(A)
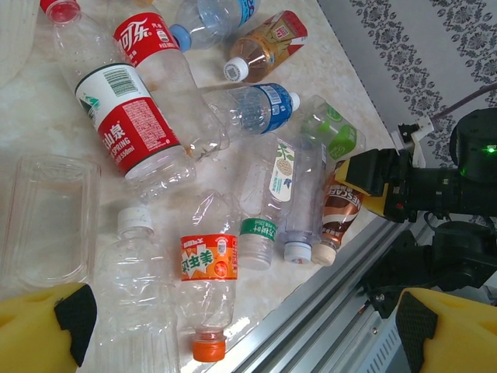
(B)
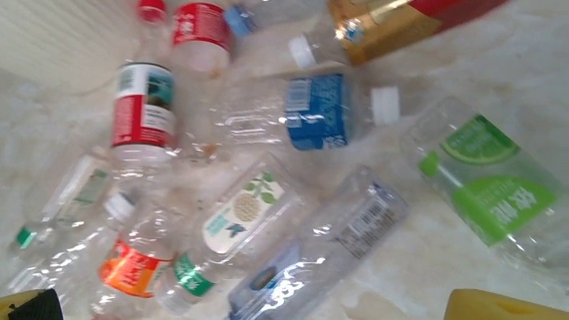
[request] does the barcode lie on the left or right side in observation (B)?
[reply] Right
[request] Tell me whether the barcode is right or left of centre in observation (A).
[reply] Left
